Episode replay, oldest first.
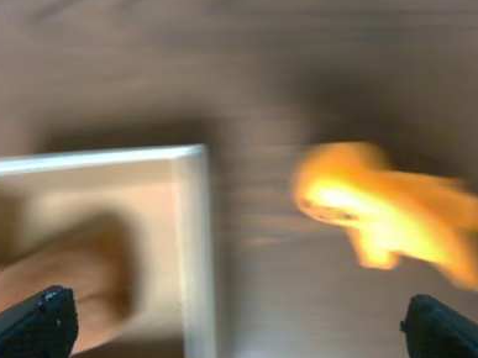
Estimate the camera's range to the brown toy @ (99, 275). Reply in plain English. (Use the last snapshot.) Somewhere near 28.8 centimetres.
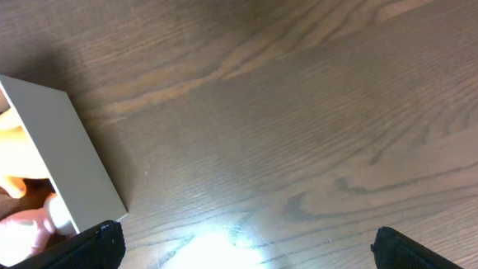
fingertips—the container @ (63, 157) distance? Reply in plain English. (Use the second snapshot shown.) approx 28.1 centimetres
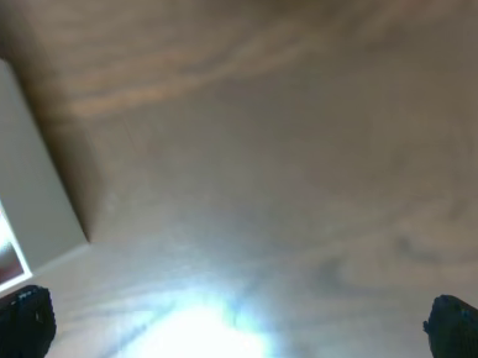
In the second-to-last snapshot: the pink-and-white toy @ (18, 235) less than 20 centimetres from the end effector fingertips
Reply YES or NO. NO
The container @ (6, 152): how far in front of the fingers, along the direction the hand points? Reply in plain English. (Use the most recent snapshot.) Close to 20.6 centimetres.
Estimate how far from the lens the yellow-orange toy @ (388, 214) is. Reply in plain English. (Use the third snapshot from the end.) I'd estimate 29.6 centimetres.
